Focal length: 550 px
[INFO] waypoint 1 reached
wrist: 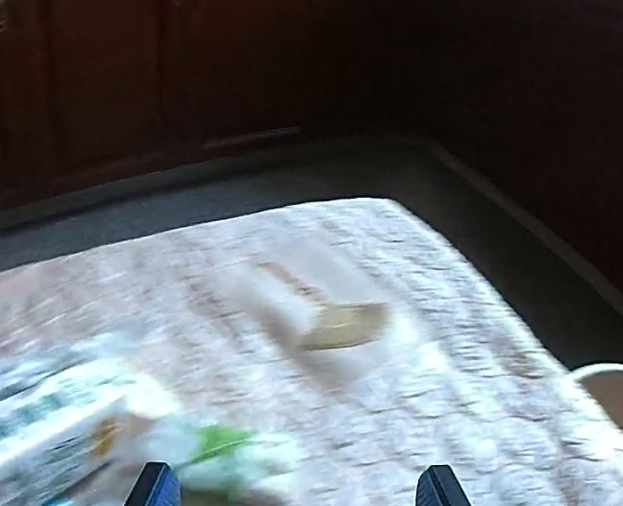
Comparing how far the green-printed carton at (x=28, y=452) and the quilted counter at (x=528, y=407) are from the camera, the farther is the quilted counter.
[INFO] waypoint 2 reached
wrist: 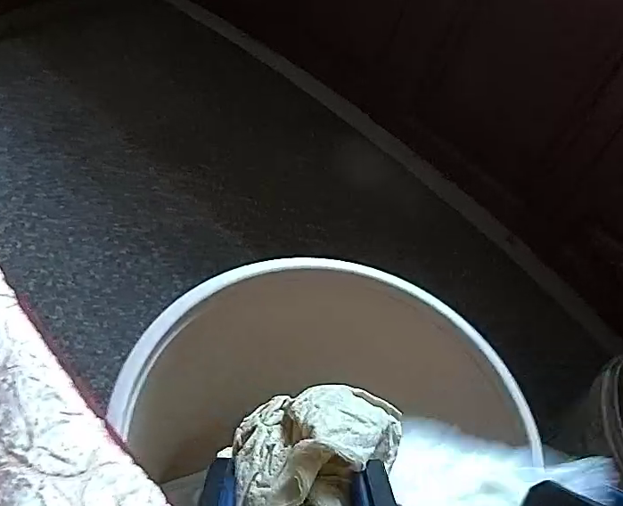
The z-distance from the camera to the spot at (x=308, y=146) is 117.0 cm.
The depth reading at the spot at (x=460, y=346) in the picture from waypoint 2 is 36.5 cm.
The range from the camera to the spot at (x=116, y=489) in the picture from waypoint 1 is 24.0 cm.
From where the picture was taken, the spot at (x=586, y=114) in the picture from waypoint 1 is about 123.3 cm away.
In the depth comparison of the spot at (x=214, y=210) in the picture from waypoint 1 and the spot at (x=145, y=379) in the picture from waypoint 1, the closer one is the spot at (x=145, y=379) in the picture from waypoint 1.
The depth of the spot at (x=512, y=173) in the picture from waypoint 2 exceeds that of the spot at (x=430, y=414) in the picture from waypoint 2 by 63.8 cm.
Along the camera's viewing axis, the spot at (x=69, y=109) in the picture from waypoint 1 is 117.6 cm out.
